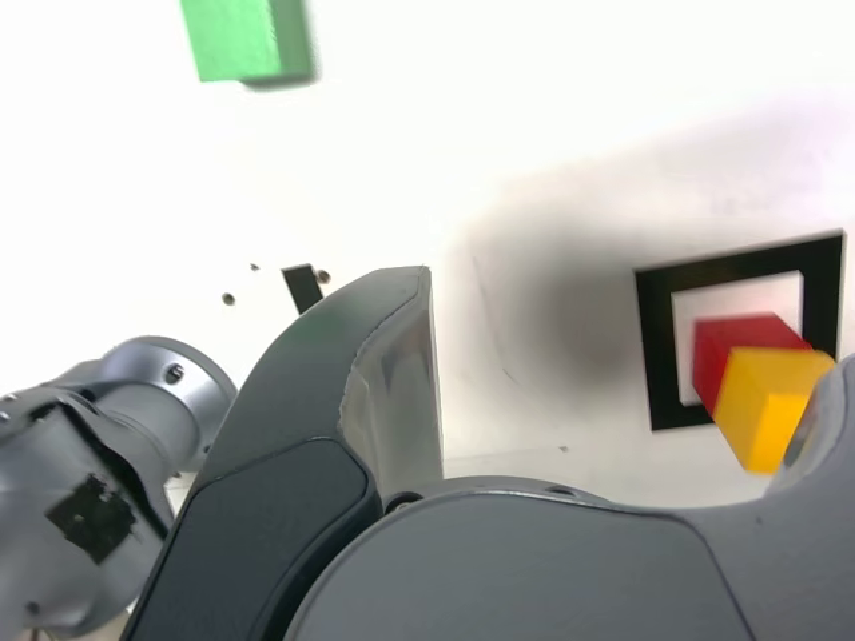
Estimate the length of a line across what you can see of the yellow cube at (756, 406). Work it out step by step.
Physical size ~ 5.1 cm
Edges: (733, 448), (787, 350)
Apparent size = sqrt((787 - 733)**2 + (448 - 350)**2) = 112 px
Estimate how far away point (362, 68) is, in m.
0.250
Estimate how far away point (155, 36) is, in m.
0.257
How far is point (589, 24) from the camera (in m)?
0.228
